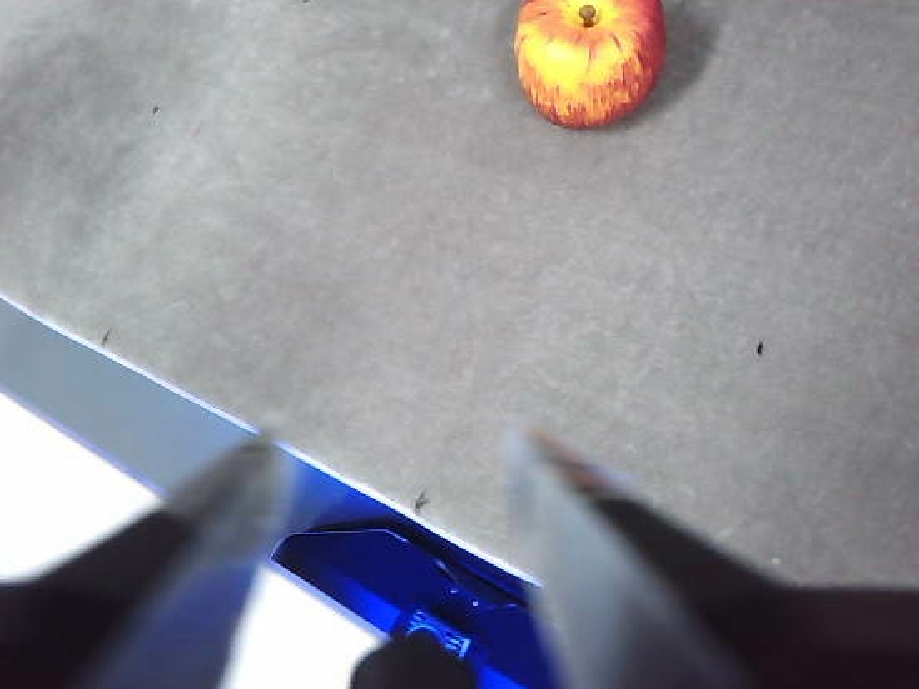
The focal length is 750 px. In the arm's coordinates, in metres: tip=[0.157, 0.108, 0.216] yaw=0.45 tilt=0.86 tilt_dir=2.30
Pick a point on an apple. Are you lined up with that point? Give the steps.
Apple: pixel (588, 40)
Spot straight below the gripper: (547, 565)
Offset right in the picture ≈ 0.042 m
Offset up in the picture ≈ 0.209 m
Picture right, in the arm's axes = (cos(yaw), sin(yaw)) = (cos(0.45), sin(0.45)) = (0.900, 0.435)
Picture up, in the arm's axes = (-sin(yaw), cos(yaw)) = (-0.435, 0.900)
Move = offset right * picture right + offset up * picture up = 0.042 * (0.900, 0.435) + 0.209 * (-0.435, 0.900) = (-0.053, 0.206) m
Goal = tip + move = (0.157, 0.108) + (-0.053, 0.206) = (0.104, 0.314) m
Length of the move = sqrt((-0.053)^2 + 0.206^2) = 0.213 m
Lined up (within 0.02 m)? 0.213 >= 0.02, so no
